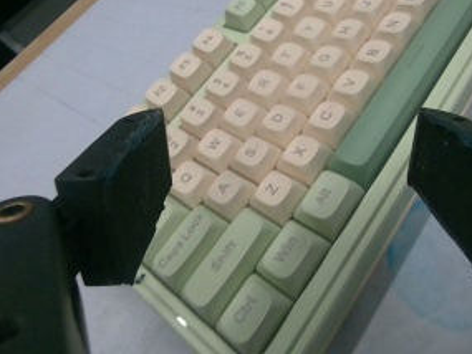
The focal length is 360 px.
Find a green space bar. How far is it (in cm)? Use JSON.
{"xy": [373, 138], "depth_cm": 13.5}
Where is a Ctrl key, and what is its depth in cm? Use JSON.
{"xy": [252, 316], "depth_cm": 11.4}
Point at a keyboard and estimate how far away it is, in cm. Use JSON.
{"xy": [353, 40], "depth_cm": 16.5}
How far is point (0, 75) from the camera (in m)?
0.393
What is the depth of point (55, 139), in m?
0.259
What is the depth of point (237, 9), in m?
0.197
